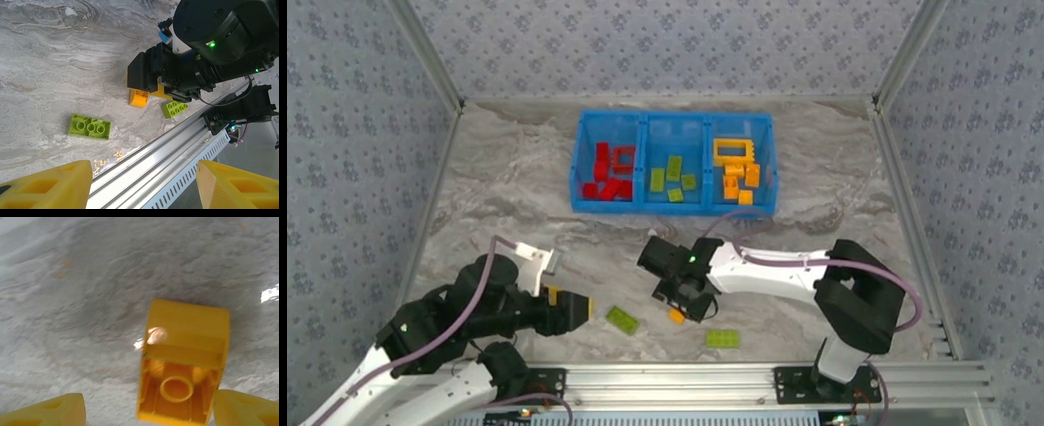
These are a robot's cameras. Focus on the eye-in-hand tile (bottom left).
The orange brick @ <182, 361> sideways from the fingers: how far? The sideways correction needed to align the end effector with the orange brick @ <182, 361> is 1.2 cm right.
